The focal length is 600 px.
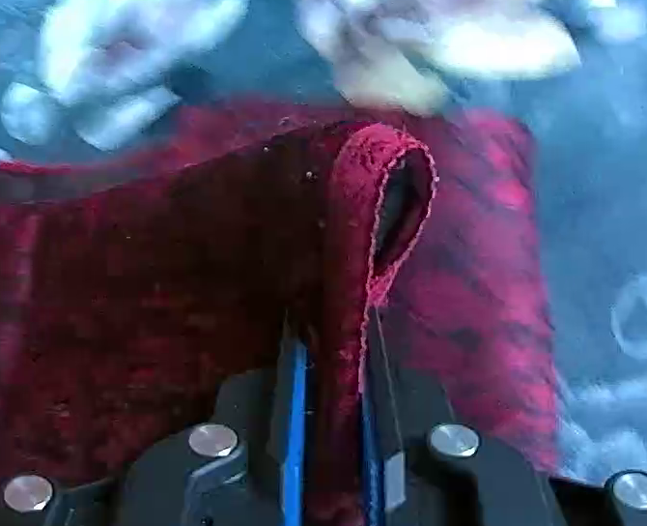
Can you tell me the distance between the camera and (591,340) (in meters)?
0.19

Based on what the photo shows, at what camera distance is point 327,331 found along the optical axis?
10.4 centimetres

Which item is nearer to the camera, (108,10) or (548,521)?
(548,521)

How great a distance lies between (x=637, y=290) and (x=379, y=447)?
150 millimetres

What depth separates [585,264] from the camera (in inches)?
7.93

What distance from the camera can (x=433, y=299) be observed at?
0.595 feet

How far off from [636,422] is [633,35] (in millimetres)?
188

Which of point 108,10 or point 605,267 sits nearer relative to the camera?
point 605,267

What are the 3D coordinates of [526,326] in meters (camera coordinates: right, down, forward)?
(0.062, 0.020, 0.174)

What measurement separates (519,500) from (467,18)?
281 mm

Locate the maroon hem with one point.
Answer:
(381,211)

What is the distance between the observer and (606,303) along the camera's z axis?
0.19 m

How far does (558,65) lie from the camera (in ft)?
0.83

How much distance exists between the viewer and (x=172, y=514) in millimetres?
66

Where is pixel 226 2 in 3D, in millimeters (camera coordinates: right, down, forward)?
(-68, -179, 380)

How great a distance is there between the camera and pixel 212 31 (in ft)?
1.19

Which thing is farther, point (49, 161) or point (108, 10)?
point (108, 10)

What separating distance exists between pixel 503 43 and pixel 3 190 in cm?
29.3
